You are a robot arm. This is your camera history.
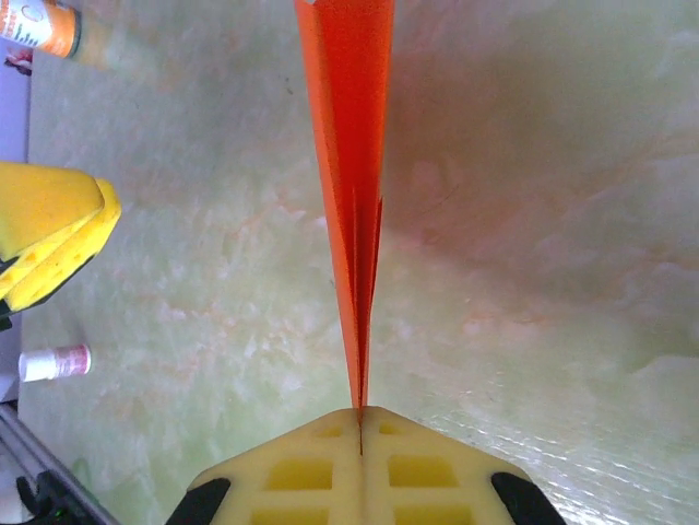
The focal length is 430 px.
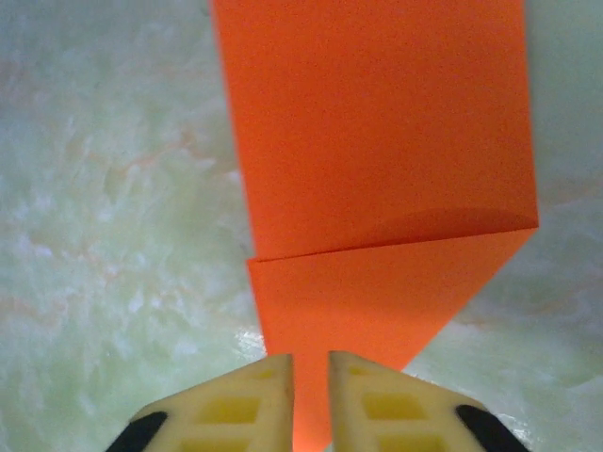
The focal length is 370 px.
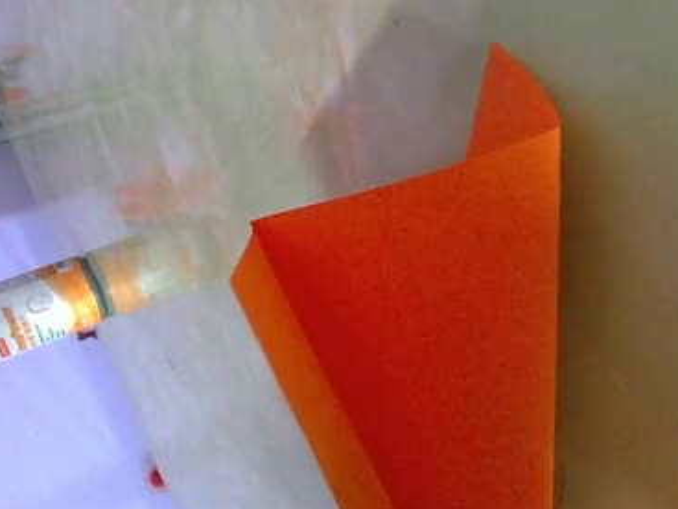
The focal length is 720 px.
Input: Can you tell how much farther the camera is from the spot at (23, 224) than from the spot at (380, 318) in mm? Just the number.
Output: 682
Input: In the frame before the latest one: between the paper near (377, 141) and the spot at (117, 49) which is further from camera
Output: spot at (117, 49)
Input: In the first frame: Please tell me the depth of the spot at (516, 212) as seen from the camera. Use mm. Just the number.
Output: 159
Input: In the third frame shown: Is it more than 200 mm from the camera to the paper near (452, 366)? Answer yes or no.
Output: no
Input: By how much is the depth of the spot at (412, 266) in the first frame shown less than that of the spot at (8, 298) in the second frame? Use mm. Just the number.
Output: 61
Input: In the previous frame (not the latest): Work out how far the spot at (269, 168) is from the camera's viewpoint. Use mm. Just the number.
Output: 157
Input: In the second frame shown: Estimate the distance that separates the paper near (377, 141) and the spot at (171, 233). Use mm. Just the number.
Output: 111
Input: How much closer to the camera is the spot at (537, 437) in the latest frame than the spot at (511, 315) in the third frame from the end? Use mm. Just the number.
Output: 59
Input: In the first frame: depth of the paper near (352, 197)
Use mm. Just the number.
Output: 88
